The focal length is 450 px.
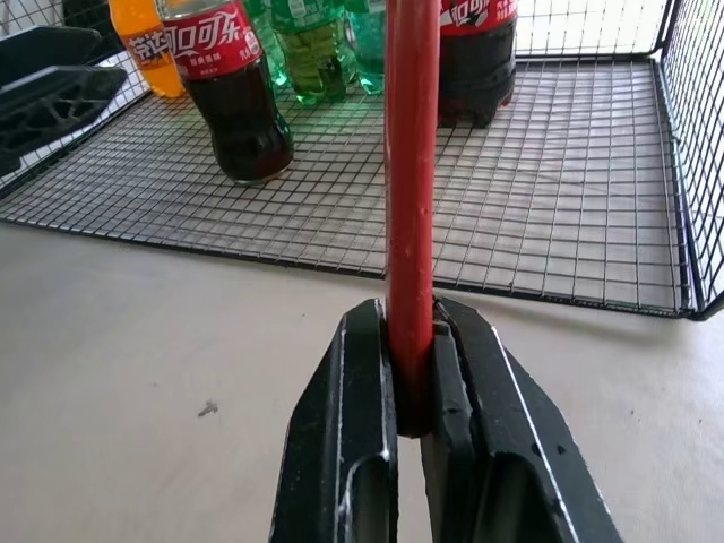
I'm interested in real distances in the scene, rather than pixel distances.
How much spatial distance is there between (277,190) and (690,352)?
0.238 m

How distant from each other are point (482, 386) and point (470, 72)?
0.254 m

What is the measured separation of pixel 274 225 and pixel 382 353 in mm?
207

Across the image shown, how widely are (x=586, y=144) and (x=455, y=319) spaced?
0.793ft

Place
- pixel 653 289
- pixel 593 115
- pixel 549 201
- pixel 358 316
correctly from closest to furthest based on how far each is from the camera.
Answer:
1. pixel 358 316
2. pixel 653 289
3. pixel 549 201
4. pixel 593 115

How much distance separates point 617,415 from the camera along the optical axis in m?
0.155

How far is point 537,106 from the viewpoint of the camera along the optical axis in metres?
0.311

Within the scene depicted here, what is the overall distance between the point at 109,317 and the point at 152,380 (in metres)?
0.061

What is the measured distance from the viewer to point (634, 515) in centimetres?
13.3

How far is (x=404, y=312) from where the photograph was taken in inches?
2.77

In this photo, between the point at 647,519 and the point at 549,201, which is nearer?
the point at 647,519

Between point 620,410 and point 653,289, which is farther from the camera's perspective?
point 653,289

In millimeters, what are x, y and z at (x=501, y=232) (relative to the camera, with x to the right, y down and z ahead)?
(74, -19, 229)

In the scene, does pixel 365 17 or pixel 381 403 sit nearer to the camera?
pixel 381 403

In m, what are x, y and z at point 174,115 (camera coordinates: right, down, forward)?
(-0.175, -0.146, 0.419)

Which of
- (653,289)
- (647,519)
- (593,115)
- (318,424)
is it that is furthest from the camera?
(593,115)

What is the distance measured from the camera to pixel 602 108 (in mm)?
295

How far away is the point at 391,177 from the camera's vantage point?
6.9 cm

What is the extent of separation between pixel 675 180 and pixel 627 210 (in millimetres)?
36

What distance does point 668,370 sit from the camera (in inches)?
6.40

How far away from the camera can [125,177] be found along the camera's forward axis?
1.161 ft

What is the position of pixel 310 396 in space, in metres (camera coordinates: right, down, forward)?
(-0.007, 0.020, 0.068)

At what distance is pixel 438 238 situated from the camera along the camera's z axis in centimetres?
23.4
